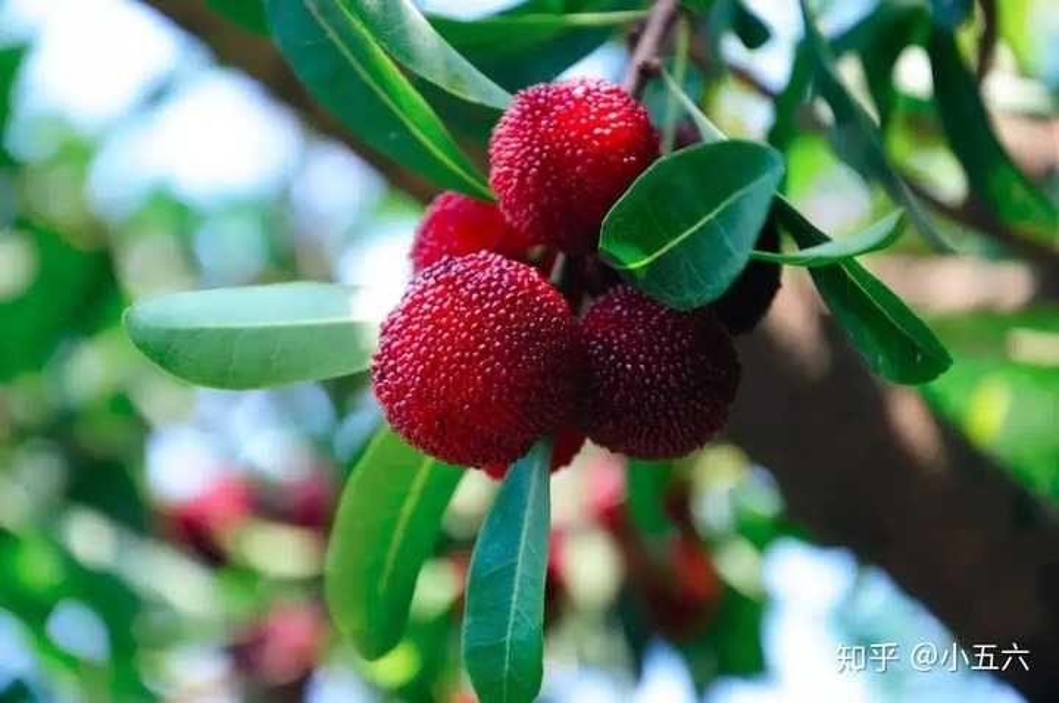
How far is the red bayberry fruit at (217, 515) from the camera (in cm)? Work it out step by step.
Edge pixels: (240, 476), (196, 553)
Actual span ≈ 6.8 cm
Apparent span = √((240 − 196)² + (553 − 476)²) = 89 px
Focal length ≈ 2080 px
Distance from the camera = focal length × actual span ÷ apparent span = 2080 × 6.8 ÷ 89 = 158.9 cm
